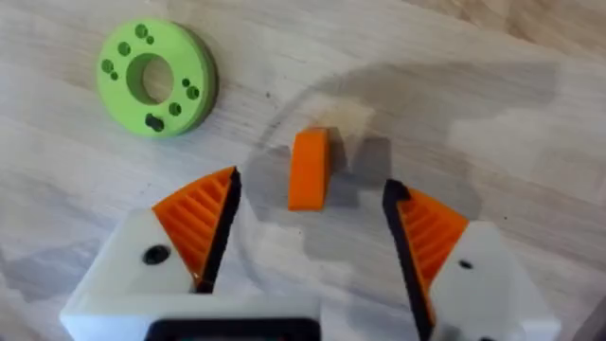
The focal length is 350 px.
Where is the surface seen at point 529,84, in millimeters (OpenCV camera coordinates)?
(159, -58, 247)

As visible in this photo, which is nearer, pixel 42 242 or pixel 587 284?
pixel 587 284

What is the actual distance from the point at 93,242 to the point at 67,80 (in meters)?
0.141

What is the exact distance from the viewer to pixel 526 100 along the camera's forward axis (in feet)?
0.817

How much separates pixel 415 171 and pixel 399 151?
2.0 cm

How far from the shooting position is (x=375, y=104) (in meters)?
0.261

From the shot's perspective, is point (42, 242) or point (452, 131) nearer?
point (452, 131)

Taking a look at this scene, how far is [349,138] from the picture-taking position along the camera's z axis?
26.8 cm

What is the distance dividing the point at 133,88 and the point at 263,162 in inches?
4.52

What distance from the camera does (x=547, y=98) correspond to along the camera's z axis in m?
0.247

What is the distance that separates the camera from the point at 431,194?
10.57 inches

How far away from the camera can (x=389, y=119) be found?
0.262 meters

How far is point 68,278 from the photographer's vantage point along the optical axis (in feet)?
1.046

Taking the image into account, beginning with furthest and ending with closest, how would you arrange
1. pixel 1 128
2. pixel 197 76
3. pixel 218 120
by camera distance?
pixel 1 128 → pixel 218 120 → pixel 197 76

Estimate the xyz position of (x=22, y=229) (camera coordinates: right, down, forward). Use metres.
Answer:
(-0.260, 0.059, 0.315)

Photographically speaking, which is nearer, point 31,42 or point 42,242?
point 31,42

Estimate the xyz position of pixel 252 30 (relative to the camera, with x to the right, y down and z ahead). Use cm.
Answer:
(-4.2, -10.2, 26.3)

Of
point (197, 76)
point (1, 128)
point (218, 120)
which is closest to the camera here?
point (197, 76)

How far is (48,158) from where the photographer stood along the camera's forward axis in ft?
0.984

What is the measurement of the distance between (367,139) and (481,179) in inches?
3.57

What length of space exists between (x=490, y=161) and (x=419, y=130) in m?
0.058

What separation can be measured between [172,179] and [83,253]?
0.114m

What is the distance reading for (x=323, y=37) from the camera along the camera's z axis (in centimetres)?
25.8
